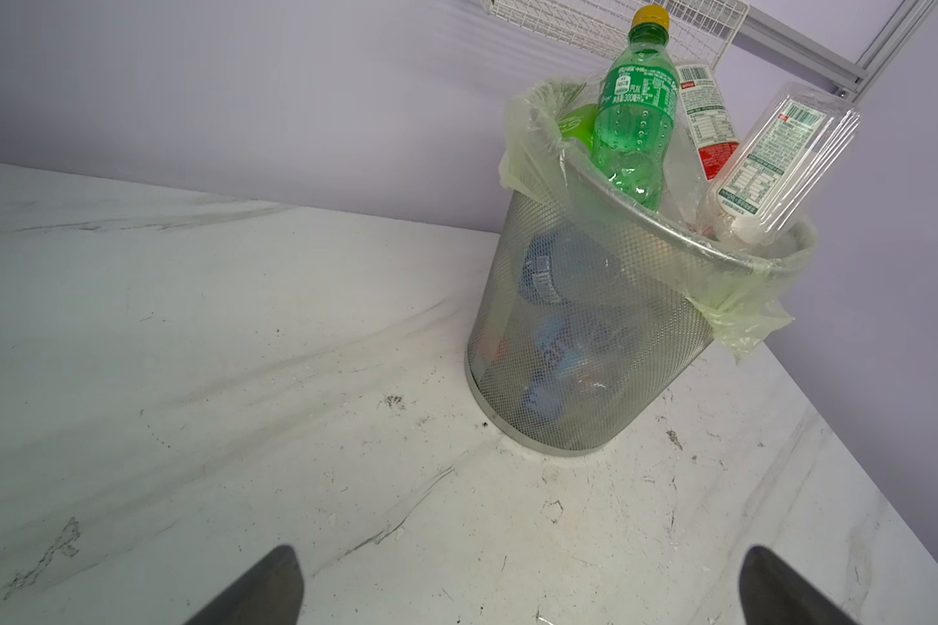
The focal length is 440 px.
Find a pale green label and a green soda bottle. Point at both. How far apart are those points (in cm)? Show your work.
Pale green label: pixel (636, 83), depth ~ 32.7 cm
Green soda bottle: pixel (632, 132), depth ~ 33.5 cm
Gap across the image ~ 3.1 cm
Depth gap = 33.5 - 32.7 = 0.8 cm
Straight-line distance = sqrt(gap across the image**2 + depth gap**2) = sqrt(3.1**2 + 0.8**2) = 3.2 cm
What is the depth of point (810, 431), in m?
0.687
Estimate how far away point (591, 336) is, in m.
0.364
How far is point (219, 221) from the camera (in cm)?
52.8
